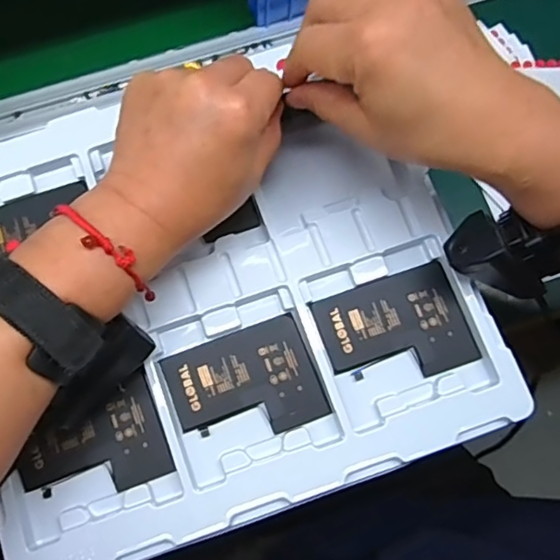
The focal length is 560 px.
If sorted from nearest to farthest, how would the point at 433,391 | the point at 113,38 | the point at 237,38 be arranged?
the point at 433,391
the point at 237,38
the point at 113,38

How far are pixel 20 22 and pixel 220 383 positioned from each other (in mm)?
502

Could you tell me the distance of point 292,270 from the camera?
355mm

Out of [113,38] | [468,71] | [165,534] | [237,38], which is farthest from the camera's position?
[113,38]

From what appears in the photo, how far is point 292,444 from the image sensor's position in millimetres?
333

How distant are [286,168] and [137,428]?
19.3 cm

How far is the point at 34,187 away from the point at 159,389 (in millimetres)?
160

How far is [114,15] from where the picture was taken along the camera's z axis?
0.608 m

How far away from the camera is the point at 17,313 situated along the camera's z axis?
0.782 ft

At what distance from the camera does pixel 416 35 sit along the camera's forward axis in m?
0.264

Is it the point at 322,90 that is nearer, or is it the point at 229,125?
the point at 229,125

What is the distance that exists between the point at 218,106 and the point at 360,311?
158 millimetres

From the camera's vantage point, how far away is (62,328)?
24.5cm

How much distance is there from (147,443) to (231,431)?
51 millimetres

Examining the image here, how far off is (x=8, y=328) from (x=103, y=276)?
49 mm

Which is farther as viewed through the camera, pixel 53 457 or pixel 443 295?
pixel 443 295

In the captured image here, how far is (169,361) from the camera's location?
34.2 cm

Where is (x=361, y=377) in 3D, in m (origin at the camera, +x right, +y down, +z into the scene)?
(0.050, 0.061, 0.349)

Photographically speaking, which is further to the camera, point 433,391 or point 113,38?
point 113,38

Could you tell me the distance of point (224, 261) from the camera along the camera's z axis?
35.5 centimetres

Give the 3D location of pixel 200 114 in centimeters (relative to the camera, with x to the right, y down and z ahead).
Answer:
(-3.8, -7.9, 26.9)

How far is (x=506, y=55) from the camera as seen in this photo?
0.555 metres

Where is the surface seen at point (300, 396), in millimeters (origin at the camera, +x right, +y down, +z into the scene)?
(12, 72, 342)
